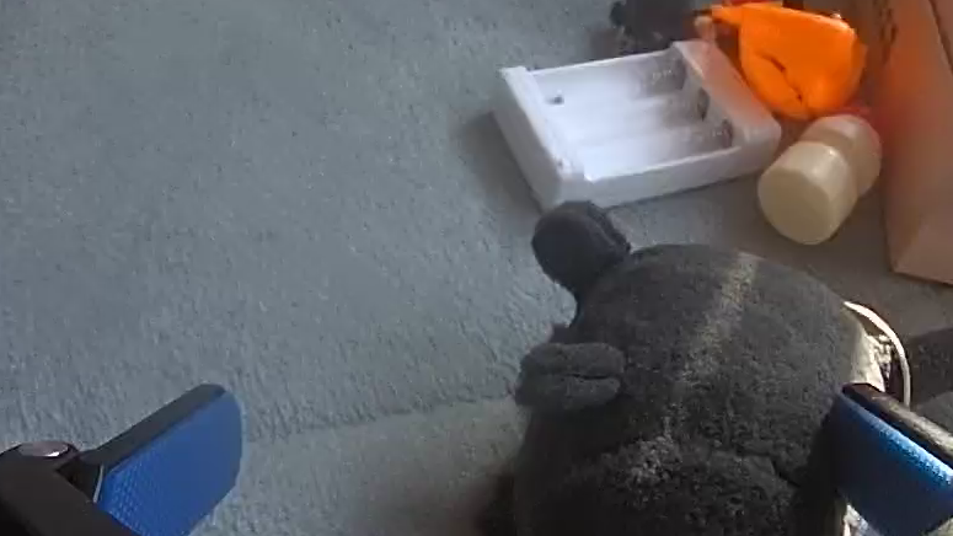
If the orange toy @ (794,53) were pushed directly away from the centre of the photo, which way would it move in the image, right or left? right
Nudging the cream bottle @ (814,170) so it sits nearer the image's vertical centre line means moving it which way, right or left? left
Taking image rows numbered from the top, is the row of the dark grey plush toy @ (684,443) minus the row of the cream bottle @ (814,170) negative or positive? positive
If the gripper always grabs whichever remaining object is closest to the camera, would it grab the orange toy @ (794,53) earlier than the dark grey plush toy @ (684,443)? no
Dragging both straight at the camera, does the dark grey plush toy @ (684,443) reach it after the orange toy @ (794,53)? no
